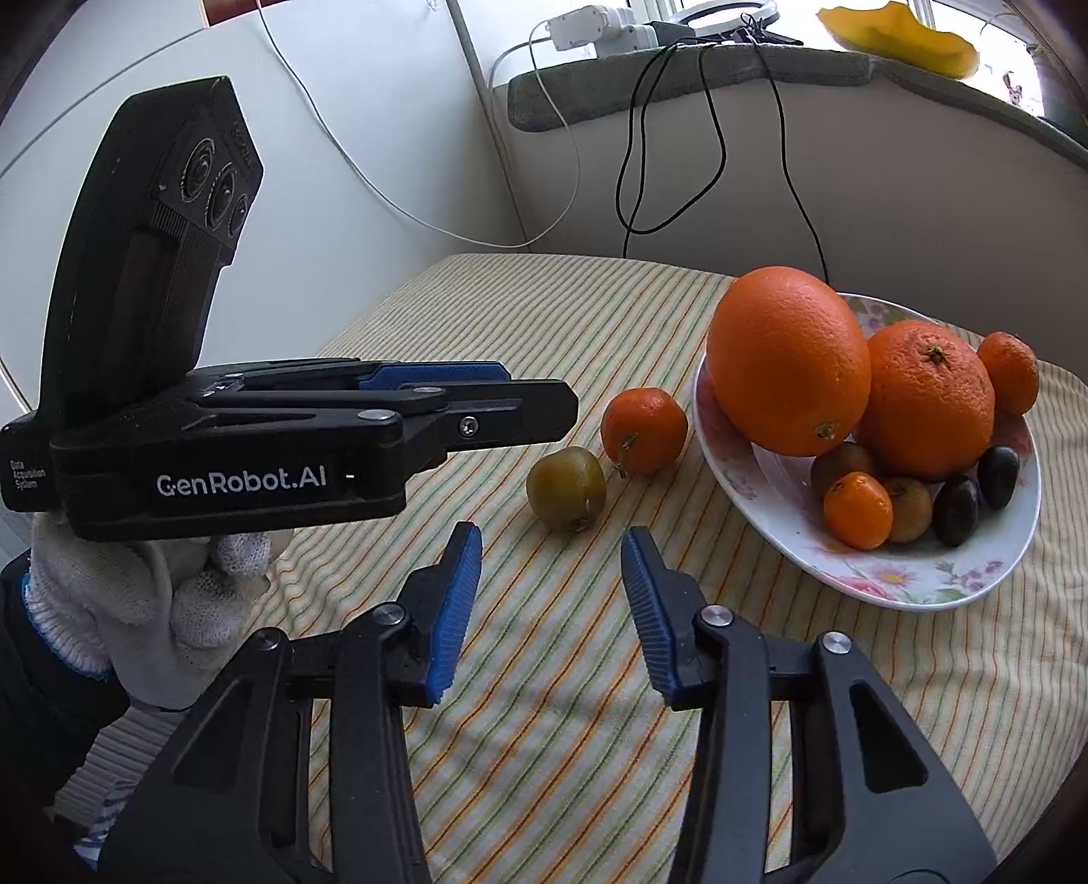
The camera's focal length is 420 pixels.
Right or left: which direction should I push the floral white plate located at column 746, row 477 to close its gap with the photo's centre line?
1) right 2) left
2)
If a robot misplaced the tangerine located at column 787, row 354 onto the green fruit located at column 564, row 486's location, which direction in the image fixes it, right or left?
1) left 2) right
2)
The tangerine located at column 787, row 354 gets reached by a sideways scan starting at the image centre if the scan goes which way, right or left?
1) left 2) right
2)
